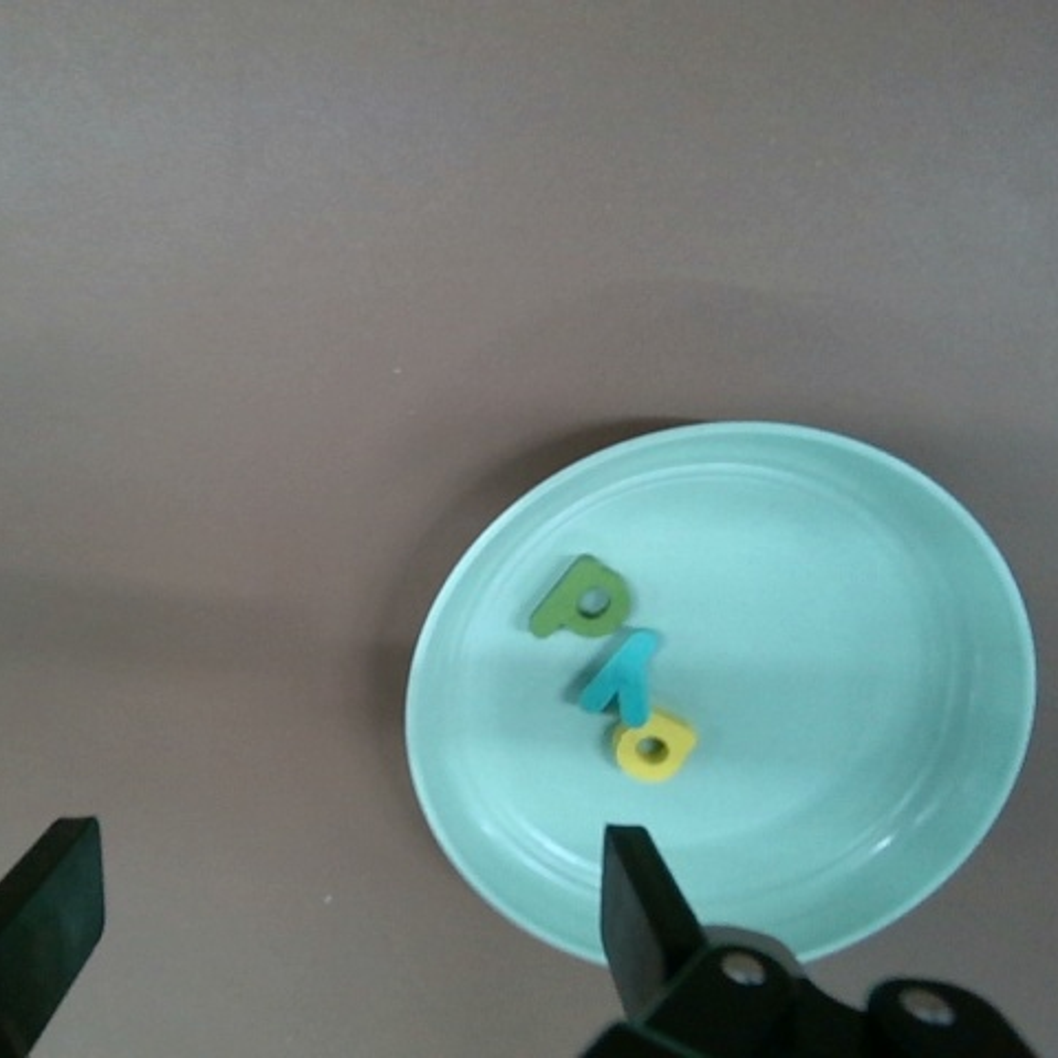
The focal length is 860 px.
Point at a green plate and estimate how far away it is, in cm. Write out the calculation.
Position in the image: (851, 576)
Opposite edges: (408, 695), (1036, 689)
Apparent size = sqrt((1036 - 408)^2 + (695 - 689)^2) = 628 px
Actual size: about 19.6 cm
Depth = focal length * actual size / apparent size = 860 * 19.6 / 628 = 26.8 cm
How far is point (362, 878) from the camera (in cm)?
33.1
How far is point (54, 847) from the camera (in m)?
0.14
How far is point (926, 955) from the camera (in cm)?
32.3
